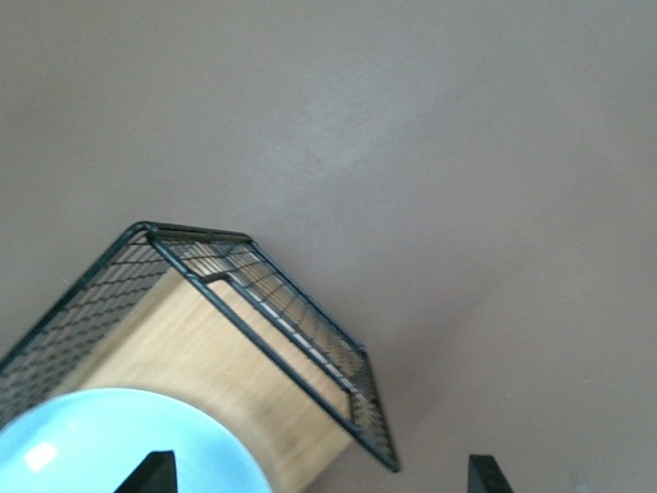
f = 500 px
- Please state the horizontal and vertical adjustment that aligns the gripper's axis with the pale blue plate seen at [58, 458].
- Shift 6.7 inches left and 2.3 inches down.
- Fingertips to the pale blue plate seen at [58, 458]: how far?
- Estimated at 8.7 inches.
